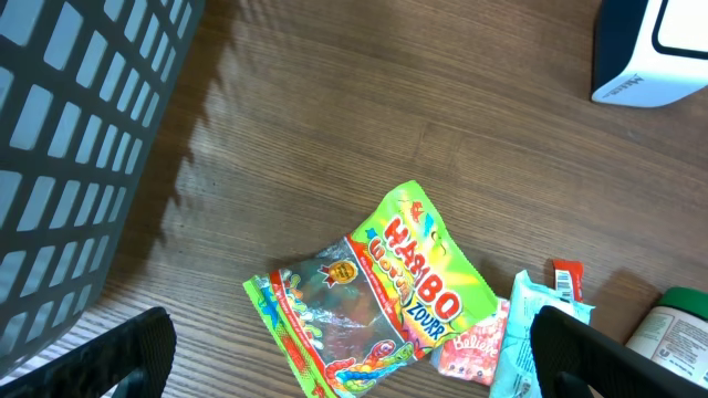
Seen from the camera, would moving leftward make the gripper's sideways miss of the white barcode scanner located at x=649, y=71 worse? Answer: Yes
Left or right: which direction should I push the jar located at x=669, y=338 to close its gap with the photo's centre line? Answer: Left
